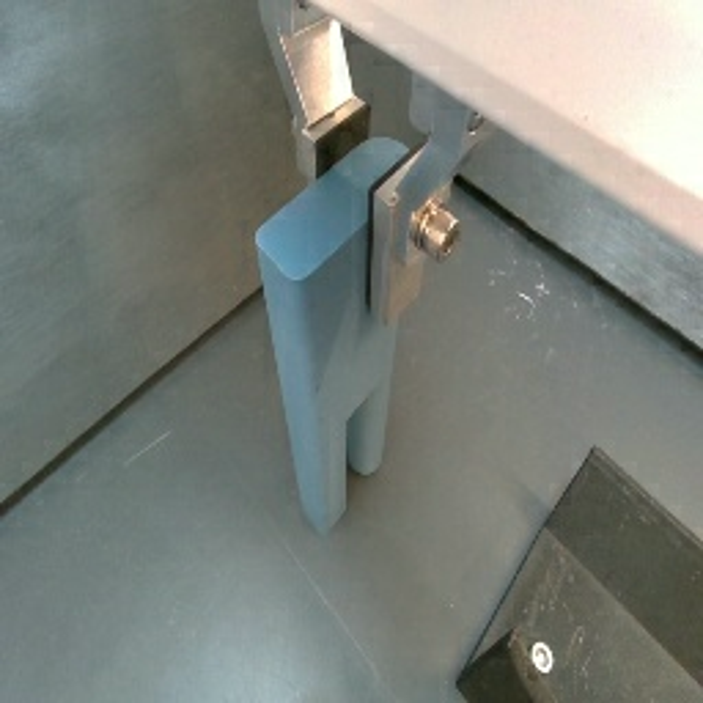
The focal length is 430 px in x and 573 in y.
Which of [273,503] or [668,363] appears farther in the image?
[668,363]

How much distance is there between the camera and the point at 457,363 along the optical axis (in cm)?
28.0

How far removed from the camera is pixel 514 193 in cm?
33.3

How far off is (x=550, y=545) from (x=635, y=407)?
3.96 inches

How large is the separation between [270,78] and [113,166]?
114 mm

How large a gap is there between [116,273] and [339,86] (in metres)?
0.178

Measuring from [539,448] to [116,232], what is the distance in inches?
10.54

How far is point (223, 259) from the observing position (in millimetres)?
285

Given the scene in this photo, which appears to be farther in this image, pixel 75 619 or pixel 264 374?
pixel 264 374

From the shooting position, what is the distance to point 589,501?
21.3 cm

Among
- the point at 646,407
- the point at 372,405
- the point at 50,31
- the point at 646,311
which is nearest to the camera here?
the point at 372,405

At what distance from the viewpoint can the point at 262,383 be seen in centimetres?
27.2

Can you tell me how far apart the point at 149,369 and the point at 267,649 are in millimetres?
143

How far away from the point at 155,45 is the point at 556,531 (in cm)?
30.9

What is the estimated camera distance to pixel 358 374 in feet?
0.583

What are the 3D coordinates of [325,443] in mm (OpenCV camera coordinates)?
(-8, 30, 185)

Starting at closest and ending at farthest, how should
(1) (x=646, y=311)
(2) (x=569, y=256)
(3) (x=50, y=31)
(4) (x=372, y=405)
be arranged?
(4) (x=372, y=405), (3) (x=50, y=31), (1) (x=646, y=311), (2) (x=569, y=256)

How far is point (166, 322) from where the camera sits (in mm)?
268

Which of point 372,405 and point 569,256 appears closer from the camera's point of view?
point 372,405

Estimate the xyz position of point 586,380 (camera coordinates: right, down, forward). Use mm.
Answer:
(157, 14, 275)

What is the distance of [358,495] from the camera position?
0.785ft

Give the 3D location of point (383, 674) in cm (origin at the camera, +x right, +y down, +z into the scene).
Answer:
(1.9, 11.4, 19.9)

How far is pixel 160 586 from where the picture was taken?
0.217m
